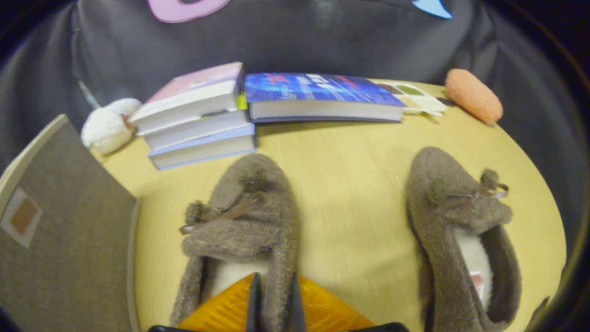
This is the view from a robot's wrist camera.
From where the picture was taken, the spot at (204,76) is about 0.375 metres away.
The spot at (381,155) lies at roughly 0.292 metres from the camera.
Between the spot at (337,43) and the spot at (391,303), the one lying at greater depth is the spot at (337,43).
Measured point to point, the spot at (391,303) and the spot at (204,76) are 0.499 metres apart.
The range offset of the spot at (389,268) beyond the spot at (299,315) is 0.090 metres.
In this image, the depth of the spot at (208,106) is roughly 0.268 metres.
